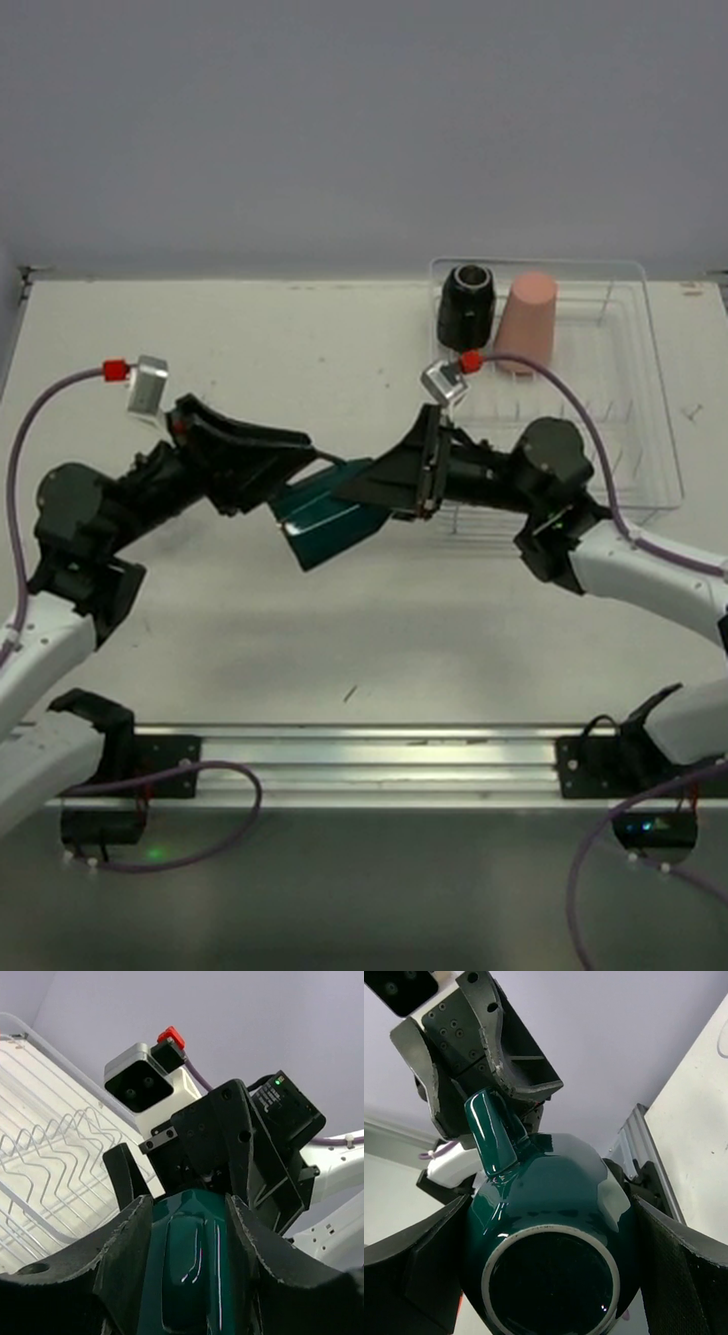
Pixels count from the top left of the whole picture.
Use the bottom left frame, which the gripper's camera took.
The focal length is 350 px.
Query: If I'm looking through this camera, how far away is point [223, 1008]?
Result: 73.8 cm
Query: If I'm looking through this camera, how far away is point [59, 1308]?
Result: 5.3 cm
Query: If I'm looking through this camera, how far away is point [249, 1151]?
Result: 21.3 cm
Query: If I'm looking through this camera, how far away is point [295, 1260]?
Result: 8.0 cm
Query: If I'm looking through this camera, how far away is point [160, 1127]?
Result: 27.7 cm
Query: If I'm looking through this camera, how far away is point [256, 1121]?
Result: 23.5 cm
